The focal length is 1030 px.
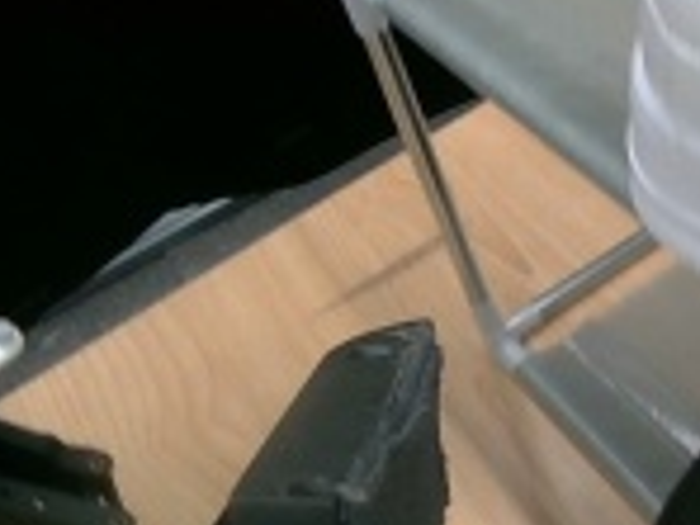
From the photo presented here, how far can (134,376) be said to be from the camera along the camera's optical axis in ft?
1.768

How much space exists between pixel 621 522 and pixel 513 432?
0.218ft

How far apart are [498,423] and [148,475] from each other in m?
0.162

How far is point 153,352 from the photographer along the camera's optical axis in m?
0.545

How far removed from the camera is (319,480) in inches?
2.88

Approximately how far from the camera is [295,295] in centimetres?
53.8

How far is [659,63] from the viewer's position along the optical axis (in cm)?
18.2

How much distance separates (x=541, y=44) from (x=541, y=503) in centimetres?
19.9

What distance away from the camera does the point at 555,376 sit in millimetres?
438

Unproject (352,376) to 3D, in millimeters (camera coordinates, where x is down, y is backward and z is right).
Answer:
(10, -90, 1)

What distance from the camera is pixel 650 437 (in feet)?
1.315

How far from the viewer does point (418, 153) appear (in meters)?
0.391

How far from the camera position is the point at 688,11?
16.7cm

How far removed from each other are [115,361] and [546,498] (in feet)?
0.799

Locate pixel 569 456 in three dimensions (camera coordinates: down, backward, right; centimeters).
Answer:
(8.0, -41.5, 9.0)

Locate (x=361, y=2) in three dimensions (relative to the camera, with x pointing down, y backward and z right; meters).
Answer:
(-0.080, -0.333, 0.006)

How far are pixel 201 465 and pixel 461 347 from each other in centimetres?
12.8
